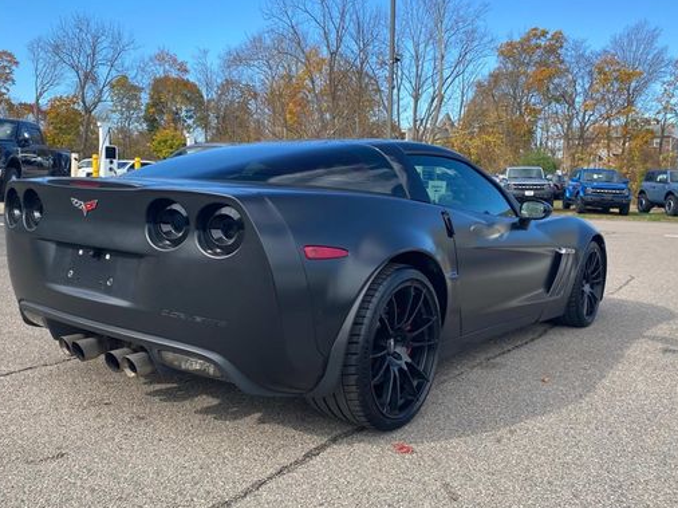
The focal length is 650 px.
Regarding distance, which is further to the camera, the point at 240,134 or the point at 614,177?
the point at 240,134

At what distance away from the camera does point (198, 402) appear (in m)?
3.19

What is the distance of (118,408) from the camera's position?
3.08 m

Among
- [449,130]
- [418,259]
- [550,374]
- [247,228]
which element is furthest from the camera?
[449,130]

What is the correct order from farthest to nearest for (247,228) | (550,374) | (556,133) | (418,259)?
1. (556,133)
2. (550,374)
3. (418,259)
4. (247,228)

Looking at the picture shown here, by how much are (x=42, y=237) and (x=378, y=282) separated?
162cm

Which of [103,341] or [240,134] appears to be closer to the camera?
[103,341]

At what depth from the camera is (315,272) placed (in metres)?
2.58

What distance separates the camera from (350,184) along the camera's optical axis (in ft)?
10.5

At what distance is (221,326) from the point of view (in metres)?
2.53

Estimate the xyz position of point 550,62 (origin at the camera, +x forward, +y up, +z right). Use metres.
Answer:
(50.40, 14.63, 16.07)

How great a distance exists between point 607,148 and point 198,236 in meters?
45.3

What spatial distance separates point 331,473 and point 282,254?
0.88 meters

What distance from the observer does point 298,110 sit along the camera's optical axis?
2385 cm

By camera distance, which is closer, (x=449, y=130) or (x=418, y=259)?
(x=418, y=259)

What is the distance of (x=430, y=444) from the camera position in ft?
9.49

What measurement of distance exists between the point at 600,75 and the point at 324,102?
89.1 feet

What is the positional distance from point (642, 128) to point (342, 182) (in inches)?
1702

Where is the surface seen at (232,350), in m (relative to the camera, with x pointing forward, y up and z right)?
(2.53, -0.38, -0.42)

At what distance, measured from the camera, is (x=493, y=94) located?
141 ft

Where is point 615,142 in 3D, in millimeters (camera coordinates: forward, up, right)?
(42794, 7166, 17759)

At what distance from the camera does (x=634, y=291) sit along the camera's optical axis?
7033mm

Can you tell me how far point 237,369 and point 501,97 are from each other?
1898 inches
